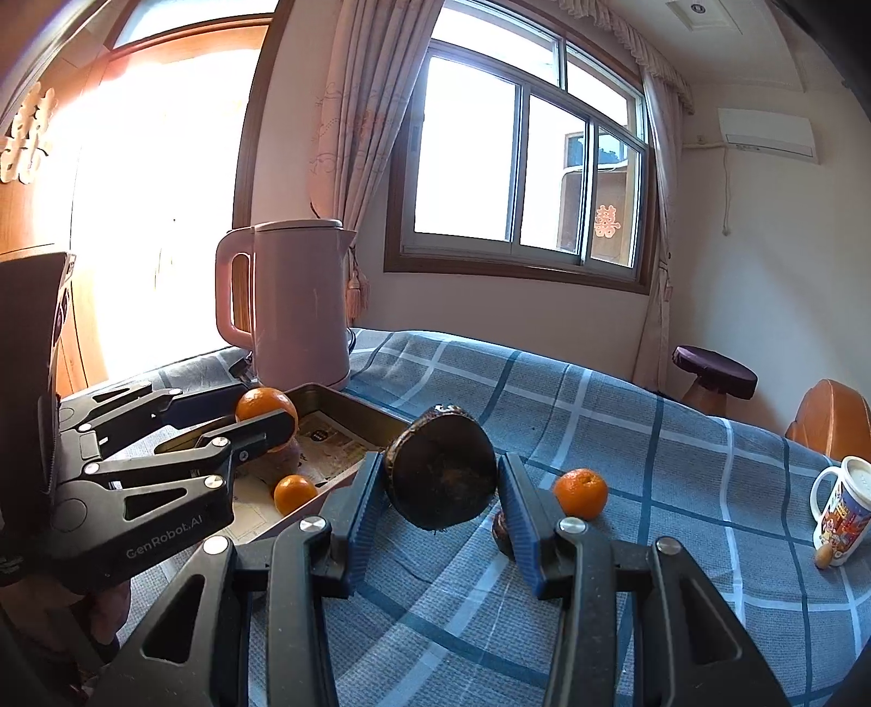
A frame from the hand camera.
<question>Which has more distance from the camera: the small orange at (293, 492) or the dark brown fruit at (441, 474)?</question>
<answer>small orange</answer>
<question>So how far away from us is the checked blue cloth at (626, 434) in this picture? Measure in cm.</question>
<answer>34.1</answer>
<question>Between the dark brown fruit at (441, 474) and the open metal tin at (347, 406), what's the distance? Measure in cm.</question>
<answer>24.3</answer>
